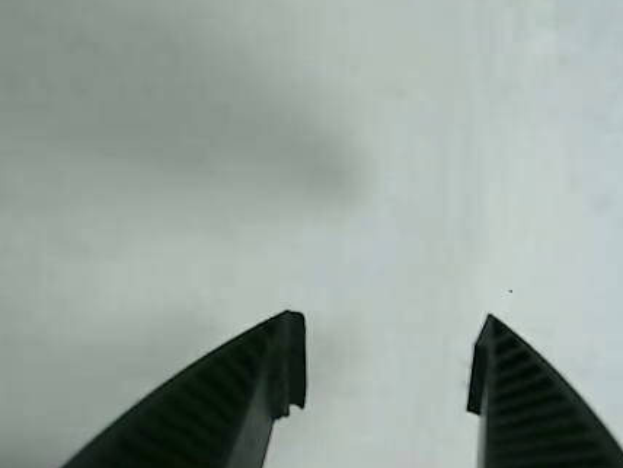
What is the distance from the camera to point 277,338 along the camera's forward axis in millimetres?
126

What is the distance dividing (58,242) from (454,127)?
0.103 meters

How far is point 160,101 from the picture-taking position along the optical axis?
0.157 m

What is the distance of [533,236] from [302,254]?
5.9 centimetres

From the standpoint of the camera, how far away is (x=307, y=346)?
6.96 inches

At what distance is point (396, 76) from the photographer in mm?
152

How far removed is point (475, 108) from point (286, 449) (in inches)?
4.26

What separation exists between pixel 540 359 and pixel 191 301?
94 mm

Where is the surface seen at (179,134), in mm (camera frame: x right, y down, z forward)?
(-32, -24, 160)

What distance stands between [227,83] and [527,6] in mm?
70

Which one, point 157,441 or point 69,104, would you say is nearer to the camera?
point 157,441

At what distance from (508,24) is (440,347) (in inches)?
3.27

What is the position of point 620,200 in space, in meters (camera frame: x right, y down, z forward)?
(0.076, -0.008, 0.158)

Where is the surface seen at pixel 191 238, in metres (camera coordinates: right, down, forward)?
(-0.031, 0.001, 0.169)

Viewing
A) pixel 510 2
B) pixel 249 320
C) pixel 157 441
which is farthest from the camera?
pixel 249 320

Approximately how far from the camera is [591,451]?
0.091 metres

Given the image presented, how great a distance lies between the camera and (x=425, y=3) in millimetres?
146

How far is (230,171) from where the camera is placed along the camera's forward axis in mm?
162

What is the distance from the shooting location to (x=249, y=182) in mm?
163

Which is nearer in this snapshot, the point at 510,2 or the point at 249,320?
the point at 510,2

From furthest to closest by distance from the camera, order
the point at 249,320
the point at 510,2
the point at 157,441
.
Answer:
the point at 249,320 → the point at 510,2 → the point at 157,441

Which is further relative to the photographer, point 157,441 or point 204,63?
point 204,63

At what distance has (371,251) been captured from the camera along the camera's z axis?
0.167m
